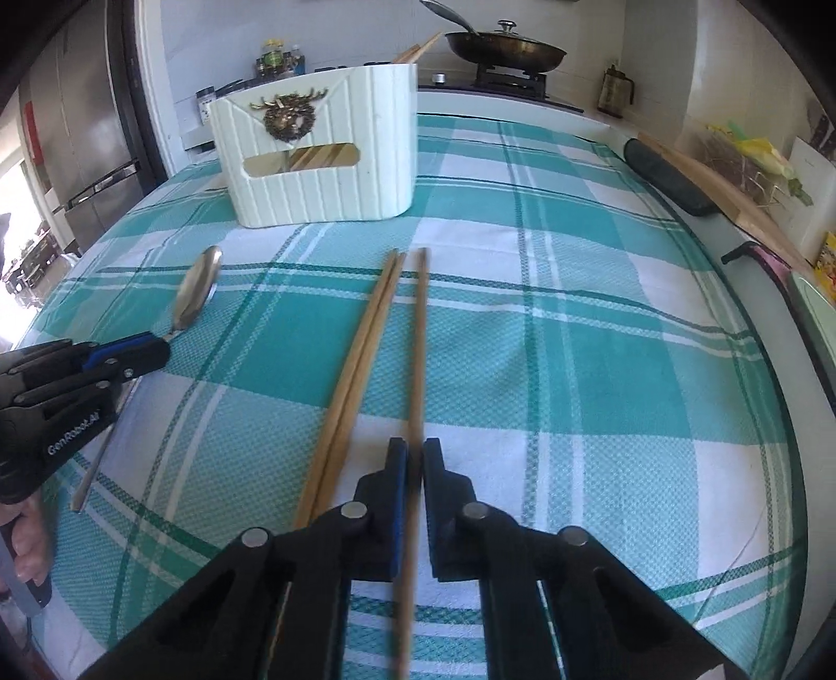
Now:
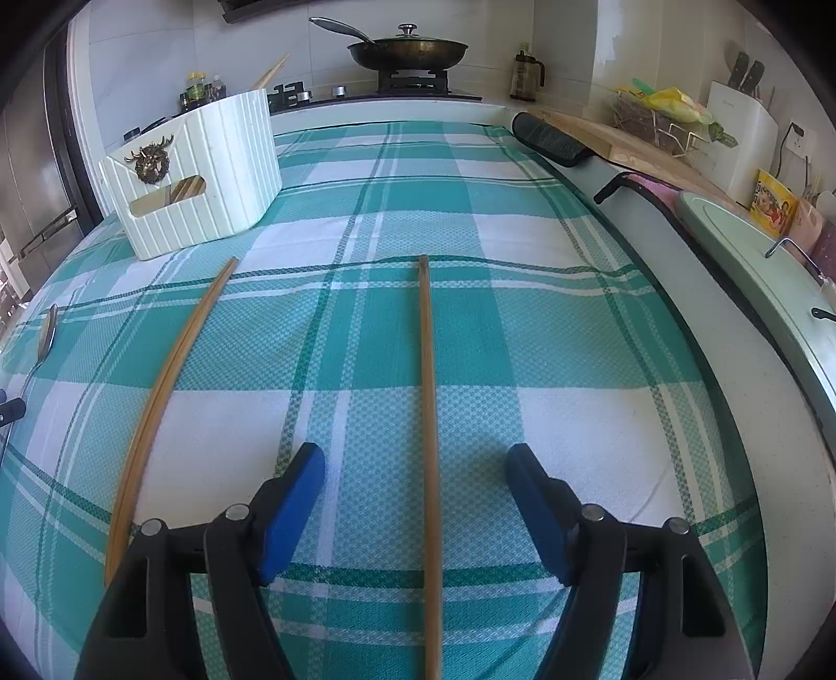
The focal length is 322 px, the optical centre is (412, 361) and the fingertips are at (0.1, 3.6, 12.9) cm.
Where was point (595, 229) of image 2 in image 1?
[719, 286]
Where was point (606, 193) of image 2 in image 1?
[731, 257]
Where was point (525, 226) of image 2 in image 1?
[669, 274]
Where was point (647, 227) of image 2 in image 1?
[764, 301]
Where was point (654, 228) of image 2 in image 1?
[770, 304]
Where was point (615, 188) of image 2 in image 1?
[740, 254]
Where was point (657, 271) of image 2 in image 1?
[766, 342]
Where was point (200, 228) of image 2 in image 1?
[338, 204]
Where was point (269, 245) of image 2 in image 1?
[436, 243]
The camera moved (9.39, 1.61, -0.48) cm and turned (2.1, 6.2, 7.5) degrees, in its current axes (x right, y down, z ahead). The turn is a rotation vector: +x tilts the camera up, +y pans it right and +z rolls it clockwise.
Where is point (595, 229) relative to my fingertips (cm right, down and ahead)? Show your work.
In image 1: (719, 286)
Lens distortion: too large to triangulate
Estimated depth: about 22.0 cm
Right of the camera: about 15.3 cm
Down from the camera: about -11.0 cm
From the fingertips = (right, down, depth) - fingertips = (15.3, -11.0, 22.0) - (0.1, 3.6, 12.9) = (15.2, -14.6, 9.1) cm
If I closed now, would that point be between the fingertips? no
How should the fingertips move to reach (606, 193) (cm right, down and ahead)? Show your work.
In image 1: (731, 257)
Lens distortion: too large to triangulate
Estimated depth: about 20.3 cm
Right of the camera: about 16.0 cm
Down from the camera: about -13.8 cm
From the fingertips = (right, down, depth) - fingertips = (16.0, -13.8, 20.3) - (0.1, 3.6, 12.9) = (15.9, -17.4, 7.4) cm
If I closed now, would that point be between the fingertips? no
